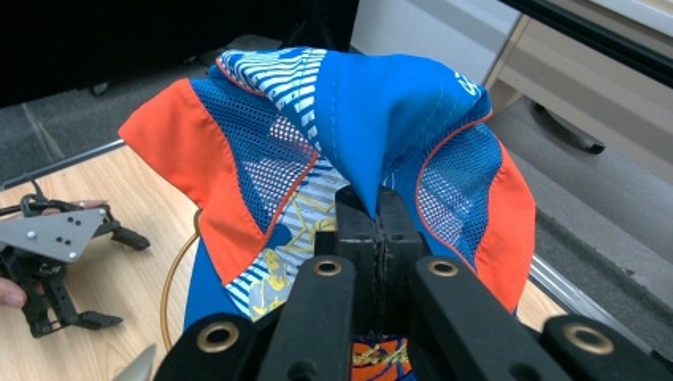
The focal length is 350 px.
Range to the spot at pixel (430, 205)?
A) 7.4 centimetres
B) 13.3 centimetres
B)
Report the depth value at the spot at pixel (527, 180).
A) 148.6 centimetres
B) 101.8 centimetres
A)
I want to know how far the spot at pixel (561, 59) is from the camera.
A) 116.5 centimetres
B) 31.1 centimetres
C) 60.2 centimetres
A)
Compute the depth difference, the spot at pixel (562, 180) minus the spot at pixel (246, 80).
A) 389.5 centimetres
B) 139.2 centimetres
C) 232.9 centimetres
B)
